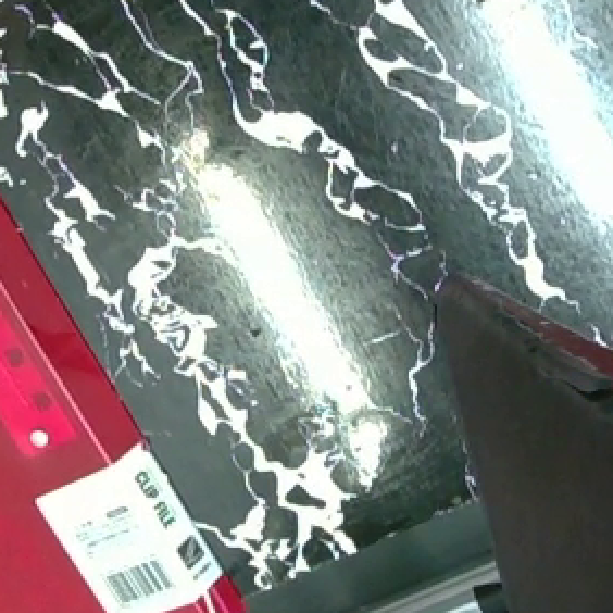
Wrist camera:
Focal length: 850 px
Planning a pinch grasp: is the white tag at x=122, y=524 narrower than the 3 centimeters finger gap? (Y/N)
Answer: N
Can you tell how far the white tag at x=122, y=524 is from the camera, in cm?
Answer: 36.2 centimeters
